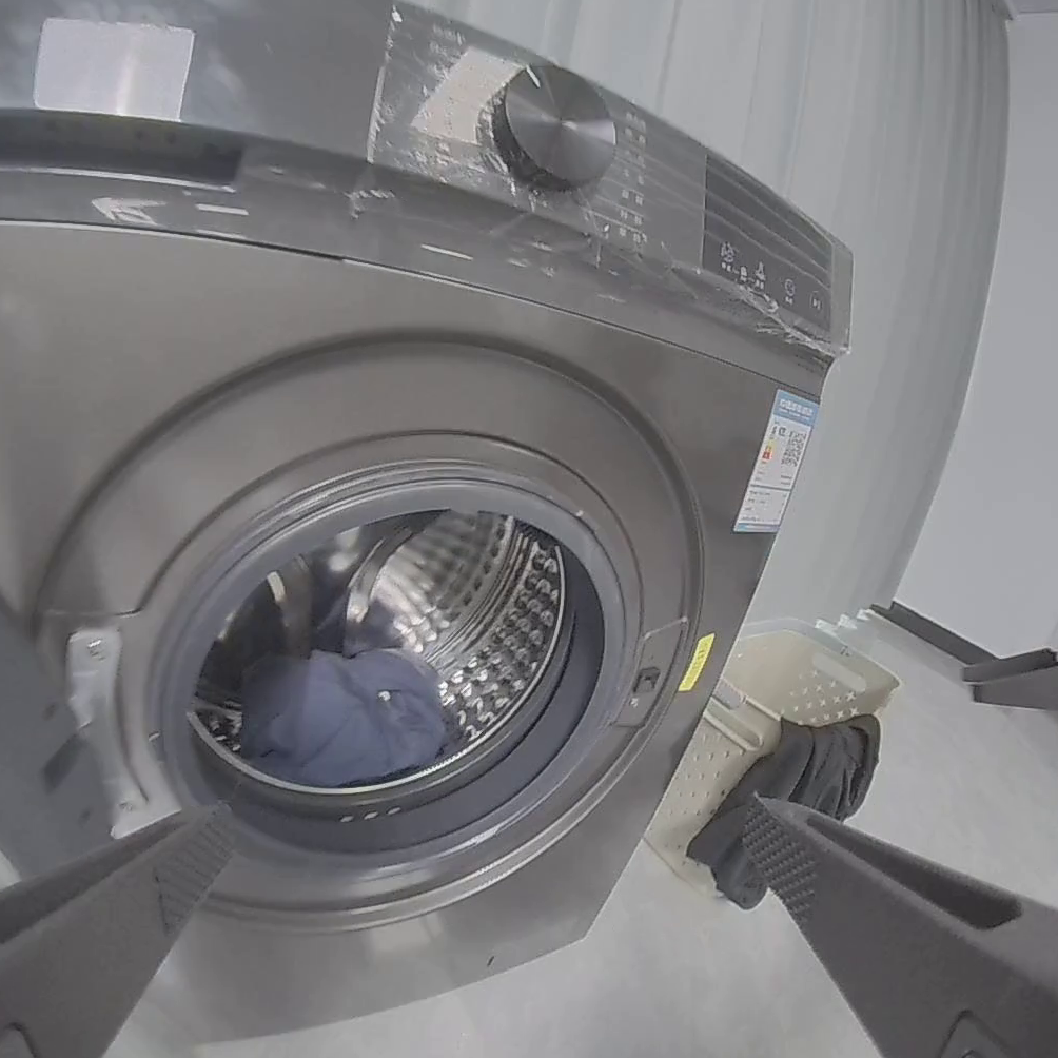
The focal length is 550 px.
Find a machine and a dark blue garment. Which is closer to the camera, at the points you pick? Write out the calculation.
Machine: pixel (277, 313), depth ≈ 21.2 cm
Dark blue garment: pixel (326, 718), depth ≈ 47.4 cm
Compare the depths: 21.2 < 47.4
Closer: machine
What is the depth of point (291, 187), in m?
0.189
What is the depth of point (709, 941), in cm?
64.9
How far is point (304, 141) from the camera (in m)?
0.178
